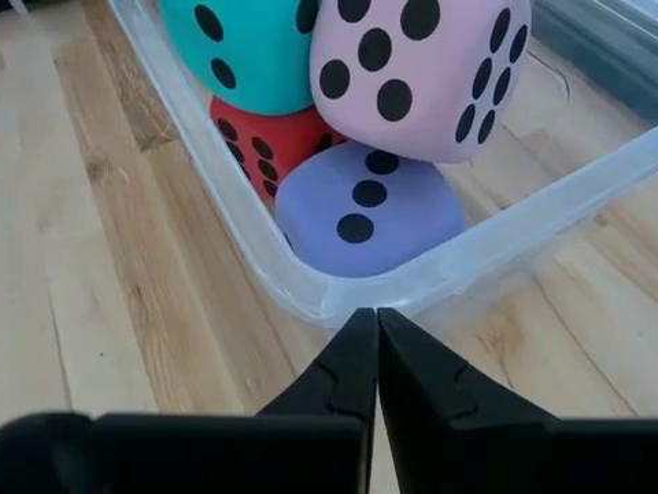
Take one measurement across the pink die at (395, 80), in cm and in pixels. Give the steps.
Actual size: about 10.1 cm
Opposite edges: (311, 80), (517, 80)
Apparent size = 517 - 311 = 206 px
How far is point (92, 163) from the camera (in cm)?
35.5
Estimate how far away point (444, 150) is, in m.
0.20
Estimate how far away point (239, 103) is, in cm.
24.0
